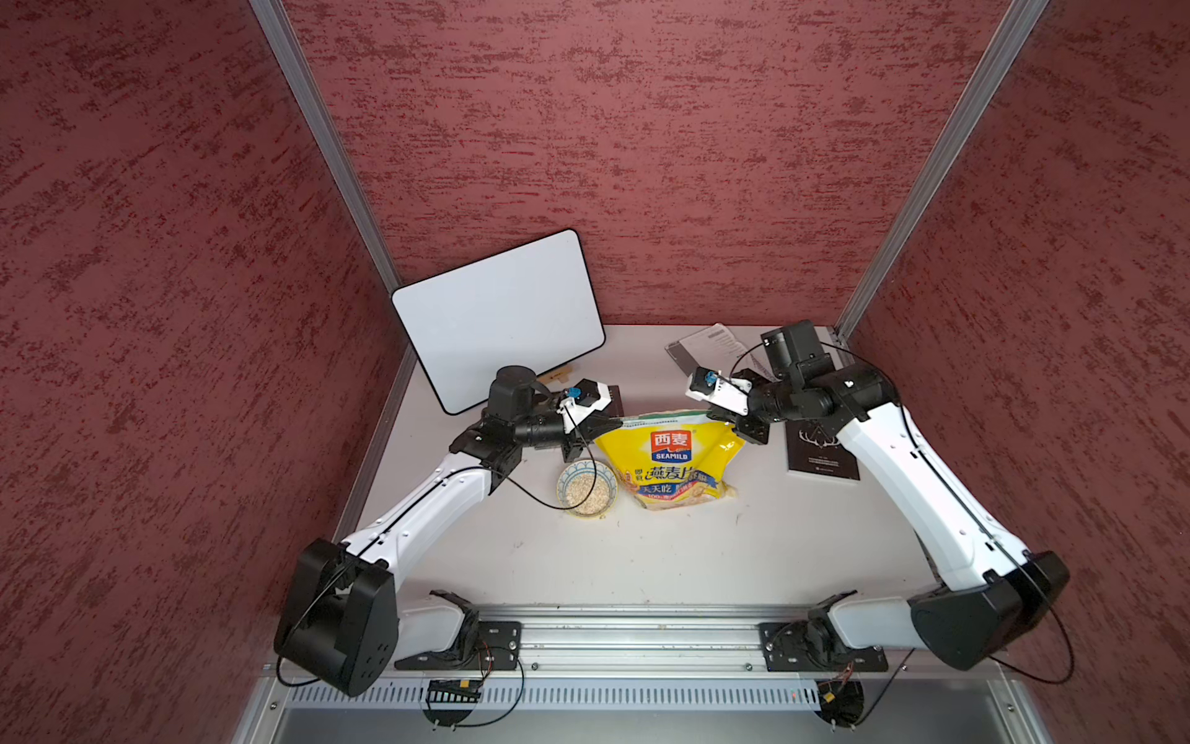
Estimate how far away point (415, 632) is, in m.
0.535
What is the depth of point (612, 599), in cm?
80.1
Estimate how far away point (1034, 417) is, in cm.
71.3
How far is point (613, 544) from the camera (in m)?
0.867
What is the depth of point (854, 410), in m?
0.483
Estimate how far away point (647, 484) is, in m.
0.826
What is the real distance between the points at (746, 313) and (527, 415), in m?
0.795
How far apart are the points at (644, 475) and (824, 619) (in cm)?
34.3
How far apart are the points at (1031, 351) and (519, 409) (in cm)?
81.3
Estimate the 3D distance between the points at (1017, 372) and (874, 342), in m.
0.395
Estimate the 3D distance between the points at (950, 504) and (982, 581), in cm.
6.8
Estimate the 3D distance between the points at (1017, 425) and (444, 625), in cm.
94.9
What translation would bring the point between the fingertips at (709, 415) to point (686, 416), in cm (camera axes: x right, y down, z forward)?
-4.0, 0.1, -0.5
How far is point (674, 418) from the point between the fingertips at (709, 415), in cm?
5.9
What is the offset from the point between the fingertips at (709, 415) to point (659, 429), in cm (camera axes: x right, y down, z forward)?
-8.3, 2.5, 1.8
